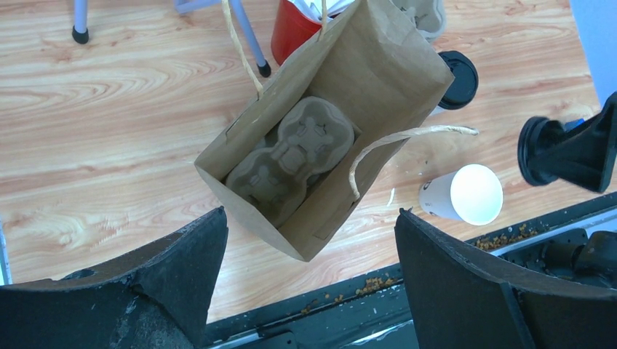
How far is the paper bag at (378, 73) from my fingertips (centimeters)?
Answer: 24.7 centimeters
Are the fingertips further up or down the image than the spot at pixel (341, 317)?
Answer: up
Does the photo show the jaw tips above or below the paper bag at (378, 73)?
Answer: below
